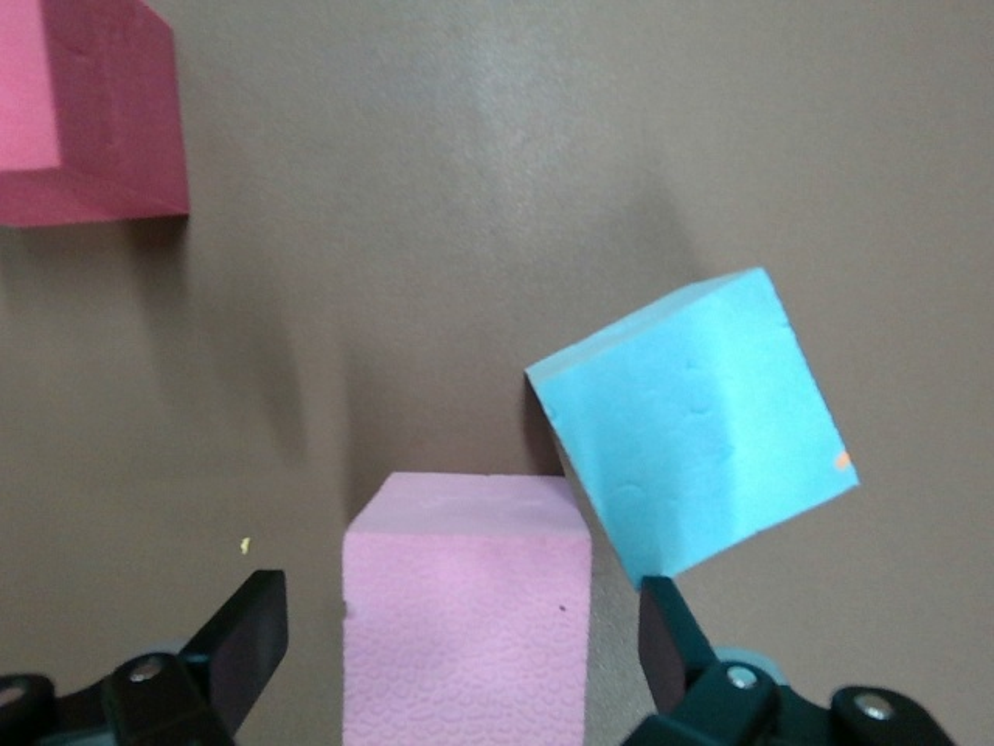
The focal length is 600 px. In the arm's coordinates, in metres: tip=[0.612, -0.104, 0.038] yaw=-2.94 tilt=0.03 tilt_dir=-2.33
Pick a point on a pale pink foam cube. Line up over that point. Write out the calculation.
Pale pink foam cube: at (466, 605)
Going straight down, the gripper lands at: (464, 607)
Offset right in the image ≈ 0.001 m
Offset up in the image ≈ 0.010 m
Image right, in the arm's axes = (cos(yaw), sin(yaw)) = (cos(-2.94), sin(-2.94)) = (-0.980, -0.200)
Image up, in the arm's axes = (-sin(yaw), cos(yaw)) = (0.200, -0.980)
Move = offset right × image right + offset up × image up = 0.001 × (-0.980, -0.200) + 0.010 × (0.200, -0.980) = (0.001, -0.010) m
Target = tip + move = (0.612, -0.104) + (0.001, -0.010) = (0.613, -0.114) m
Length of the move = √(0.001² + (-0.010)²) = 0.010 m
Lined up before the move (within 0.02 m)? 0.010 < 0.02, so yes
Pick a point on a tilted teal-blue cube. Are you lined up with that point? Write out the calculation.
Tilted teal-blue cube: at (691, 443)
Going straight down, the gripper lands at: (464, 607)
Offset right in the image ≈ 0.057 m
Offset up in the image ≈ 0.048 m
Image right, in the arm's axes = (cos(yaw), sin(yaw)) = (cos(-2.94), sin(-2.94)) = (-0.980, -0.200)
Image up, in the arm's axes = (-sin(yaw), cos(yaw)) = (0.200, -0.980)
Move = offset right × image right + offset up × image up = 0.057 × (-0.980, -0.200) + 0.048 × (0.200, -0.980) = (-0.046, -0.058) m
Target = tip + move = (0.612, -0.104) + (-0.046, -0.058) = (0.566, -0.162) m
Length of the move = √((-0.046)² + (-0.058)²) = 0.074 m
Lined up (within 0.02 m)? 0.074 ≥ 0.02, so no
